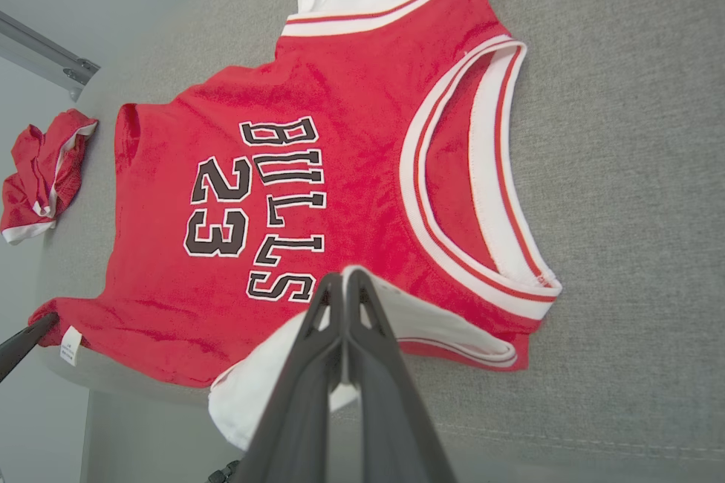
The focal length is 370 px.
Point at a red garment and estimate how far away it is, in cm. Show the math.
Position in the image: (38, 190)
Edge pixels: (26, 238), (60, 114)
Apparent size = sqrt((60 - 26)^2 + (238 - 114)^2) = 129 px
Real size: about 18.6 cm
Depth = focal length * real size / apparent size = 370 * 18.6 / 129 = 53.3 cm
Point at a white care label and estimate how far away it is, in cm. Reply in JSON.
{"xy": [72, 336], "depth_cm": 33.0}
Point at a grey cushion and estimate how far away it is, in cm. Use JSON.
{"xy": [660, 127], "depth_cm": 18.8}
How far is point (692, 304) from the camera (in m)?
0.173
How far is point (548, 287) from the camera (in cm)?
20.3
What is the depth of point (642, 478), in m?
0.184
